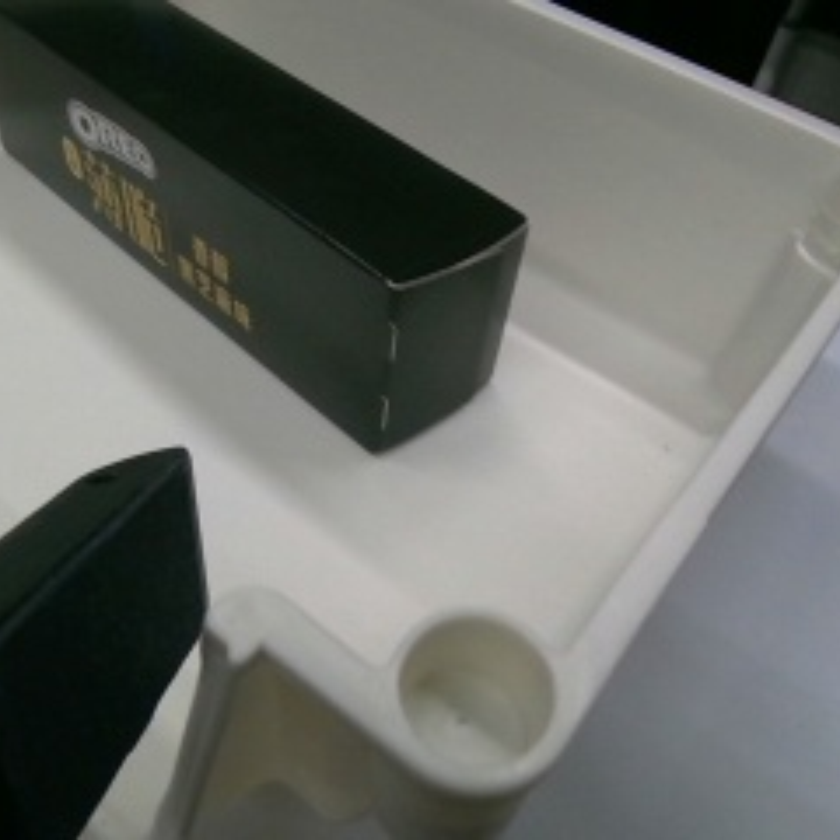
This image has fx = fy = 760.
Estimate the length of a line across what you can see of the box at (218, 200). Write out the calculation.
True size ≈ 6.9 cm
Opposite edges: (158, 274), (311, 87)
Apparent size = √((311 - 158)² + (274 - 87)²) = 242 px
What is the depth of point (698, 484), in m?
0.10
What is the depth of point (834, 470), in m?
0.23
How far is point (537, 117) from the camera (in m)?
0.24
